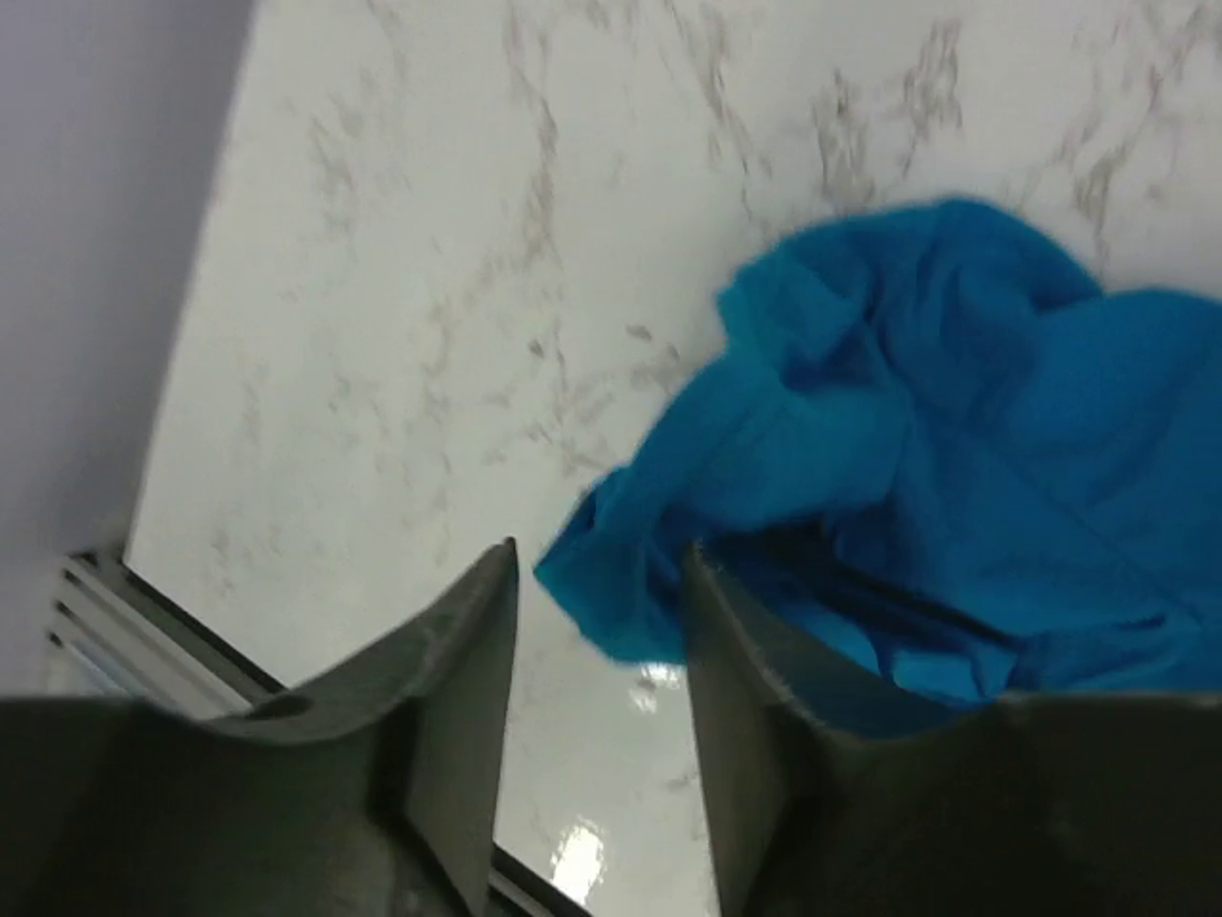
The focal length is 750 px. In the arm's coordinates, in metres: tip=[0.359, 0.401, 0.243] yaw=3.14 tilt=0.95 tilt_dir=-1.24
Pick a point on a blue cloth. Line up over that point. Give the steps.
Blue cloth: at (930, 419)
Where the gripper would land: (763, 516)
Error right in the image ≈ 0.058 m
Error up in the image ≈ 0.038 m
Image right, in the arm's axes = (cos(yaw), sin(yaw)) = (cos(3.14), sin(3.14)) = (-1.000, 0.002)
Image up, in the arm's axes = (-sin(yaw), cos(yaw)) = (-0.002, -1.000)
Move = error right × image right + error up × image up = 0.058 × (-1.000, 0.002) + 0.038 × (-0.002, -1.000) = (-0.058, -0.038) m
Goal = tip + move = (0.359, 0.401) + (-0.058, -0.038) = (0.301, 0.363) m
Distance to move = √((-0.058)² + (-0.038)²) = 0.069 m
Already lined up (within 0.02 m)? 0.069 ≥ 0.02, so no
